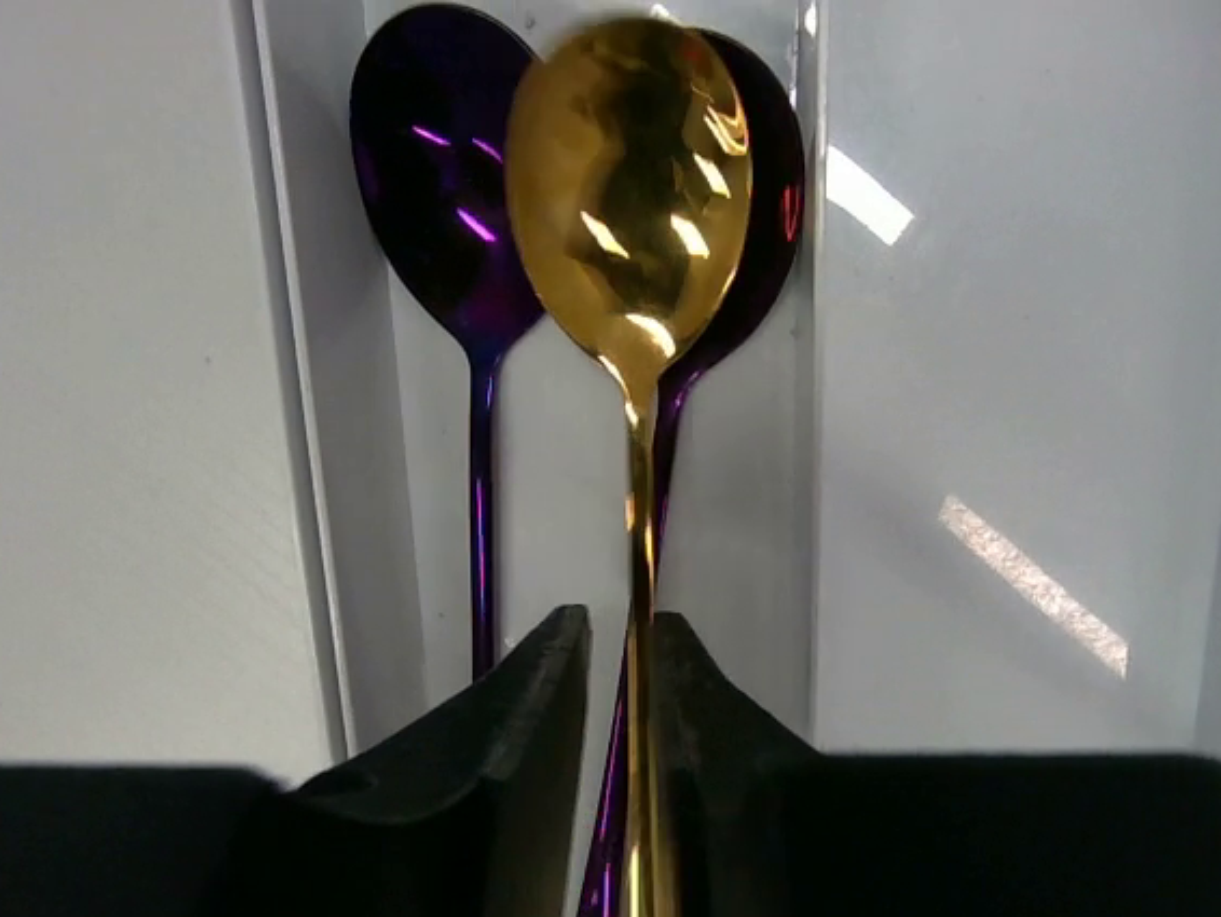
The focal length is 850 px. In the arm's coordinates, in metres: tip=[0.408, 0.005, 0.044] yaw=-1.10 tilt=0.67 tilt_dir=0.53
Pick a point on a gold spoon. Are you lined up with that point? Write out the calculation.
Gold spoon: at (626, 175)
Going straight down, the gripper lands at: (628, 590)
Gap right in the image ≈ 0.003 m
Gap up in the image ≈ 0.074 m
Image right, in the arm's axes = (cos(yaw), sin(yaw)) = (cos(-1.10), sin(-1.10)) = (0.454, -0.891)
Image up, in the arm's axes = (-sin(yaw), cos(yaw)) = (0.891, 0.454)
Move = gap right × image right + gap up × image up = 0.003 × (0.454, -0.891) + 0.074 × (0.891, 0.454) = (0.067, 0.031) m
New position = tip + move = (0.408, 0.005) + (0.067, 0.031) = (0.475, 0.036) m
Length of the move = √(0.067² + 0.031²) = 0.074 m
Lined up (within 0.02 m)? 0.074 ≥ 0.02, so no
